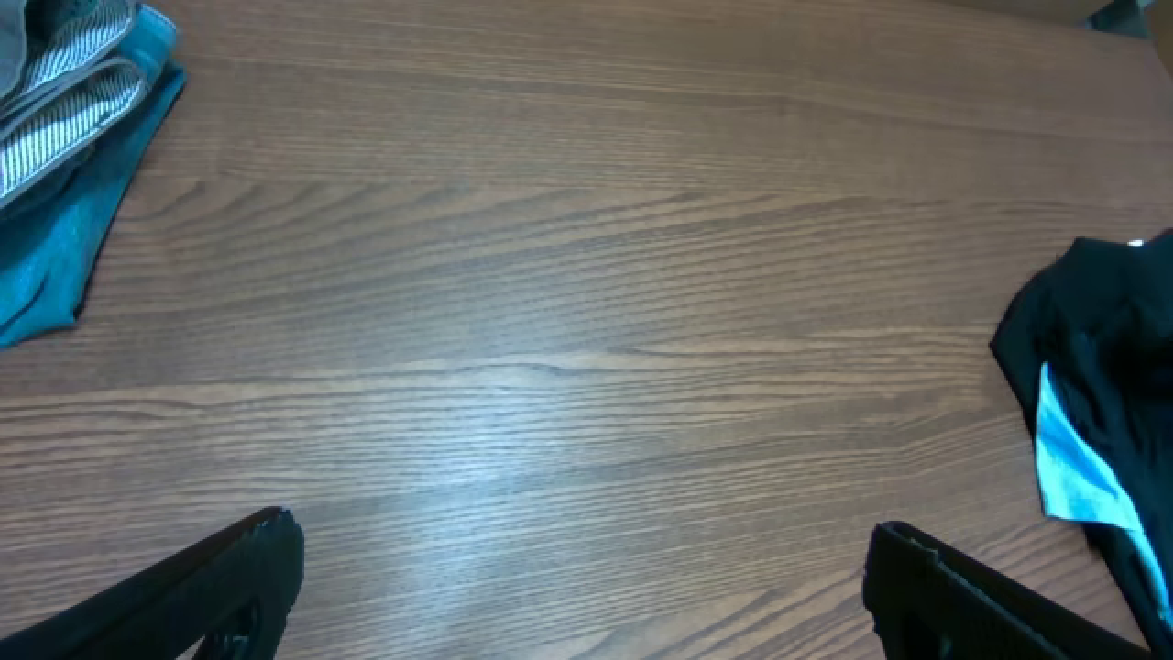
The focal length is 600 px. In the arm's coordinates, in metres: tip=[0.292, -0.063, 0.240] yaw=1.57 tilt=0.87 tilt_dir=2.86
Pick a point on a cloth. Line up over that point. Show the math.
Cloth: at (55, 222)
Going straight down, the gripper lands at: (437, 555)
Error right in the picture: about -0.200 m
Error up in the picture: about 0.148 m
Picture right, in the arm's axes = (cos(yaw), sin(yaw)) = (cos(1.57), sin(1.57)) = (0.001, 1.000)
Picture up, in the arm's axes = (-sin(yaw), cos(yaw)) = (-1.000, 0.001)
Move = error right * picture right + error up * picture up = -0.200 * (0.001, 1.000) + 0.148 * (-1.000, 0.001) = (-0.148, -0.200) m
Target = tip + move = (0.292, -0.063) + (-0.148, -0.200) = (0.144, -0.263) m
Distance to move = sqrt((-0.148)^2 + (-0.200)^2) = 0.249 m
Already lined up (within 0.02 m)? 0.249 >= 0.02, so no
